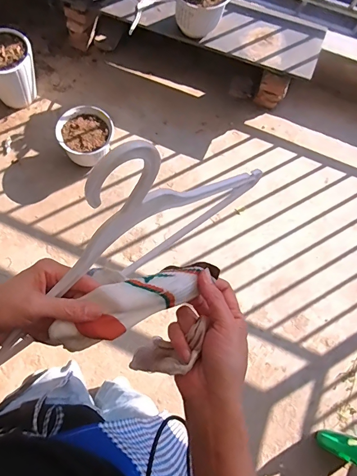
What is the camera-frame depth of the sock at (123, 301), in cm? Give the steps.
Edge pixels: (48, 343), (217, 268)
Actual size across the line of sight ≈ 18.3 cm
Size in the image = √((217 − 48)² + (343 − 268)²) = 185 px
Focal length ≈ 360 px
Distance = focal length × actual size ÷ size in the image = 360 × 18.3 ÷ 185 = 35.6 cm
